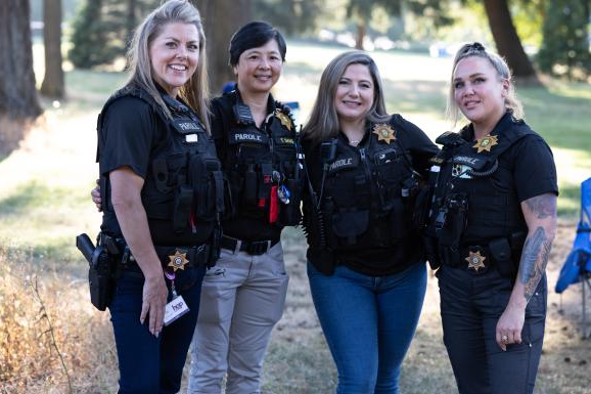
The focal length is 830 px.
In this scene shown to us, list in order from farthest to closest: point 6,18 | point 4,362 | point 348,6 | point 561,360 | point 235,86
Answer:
point 348,6 > point 6,18 > point 561,360 > point 4,362 > point 235,86

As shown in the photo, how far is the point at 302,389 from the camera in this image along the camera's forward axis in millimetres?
5259

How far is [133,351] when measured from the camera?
316 cm

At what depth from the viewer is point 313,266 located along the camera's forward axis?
3.87m

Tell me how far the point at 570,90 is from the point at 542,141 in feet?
90.5

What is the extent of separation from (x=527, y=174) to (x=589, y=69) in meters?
35.5

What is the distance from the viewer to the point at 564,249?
855 centimetres

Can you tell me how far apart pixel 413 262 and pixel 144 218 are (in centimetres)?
134

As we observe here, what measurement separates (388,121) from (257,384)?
138 cm

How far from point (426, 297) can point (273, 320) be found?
349cm

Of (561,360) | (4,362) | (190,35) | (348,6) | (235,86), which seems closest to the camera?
(190,35)

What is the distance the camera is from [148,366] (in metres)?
3.18

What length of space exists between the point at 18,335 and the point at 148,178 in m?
2.10

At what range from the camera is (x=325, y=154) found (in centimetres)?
376

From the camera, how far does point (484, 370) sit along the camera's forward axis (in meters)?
3.56

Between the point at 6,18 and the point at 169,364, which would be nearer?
the point at 169,364

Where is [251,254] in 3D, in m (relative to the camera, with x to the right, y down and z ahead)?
(-0.20, 0.26, 3.74)

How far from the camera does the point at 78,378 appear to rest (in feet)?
15.6

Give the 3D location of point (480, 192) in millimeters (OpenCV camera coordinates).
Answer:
(755, -17, 3406)

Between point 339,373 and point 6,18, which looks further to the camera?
point 6,18

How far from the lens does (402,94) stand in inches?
983

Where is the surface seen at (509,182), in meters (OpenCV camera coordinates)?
(0.87, -0.06, 3.37)

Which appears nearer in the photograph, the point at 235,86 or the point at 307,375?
the point at 235,86
